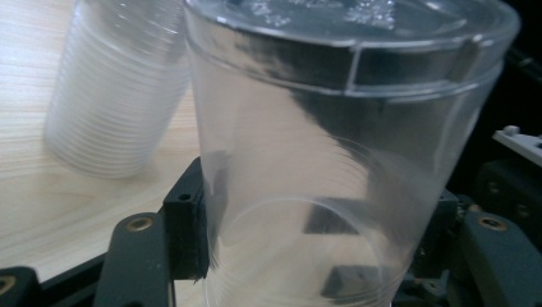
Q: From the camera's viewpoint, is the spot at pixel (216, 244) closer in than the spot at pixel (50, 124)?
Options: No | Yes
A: Yes
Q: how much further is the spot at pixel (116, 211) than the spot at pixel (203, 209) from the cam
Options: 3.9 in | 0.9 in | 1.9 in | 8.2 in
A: 3.9 in
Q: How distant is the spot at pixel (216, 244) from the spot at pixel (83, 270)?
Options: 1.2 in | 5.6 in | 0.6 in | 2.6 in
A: 1.2 in
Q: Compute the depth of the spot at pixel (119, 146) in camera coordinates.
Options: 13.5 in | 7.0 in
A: 7.0 in
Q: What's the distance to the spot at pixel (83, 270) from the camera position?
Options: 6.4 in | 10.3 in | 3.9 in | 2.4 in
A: 2.4 in
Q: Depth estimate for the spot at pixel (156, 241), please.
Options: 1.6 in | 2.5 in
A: 2.5 in
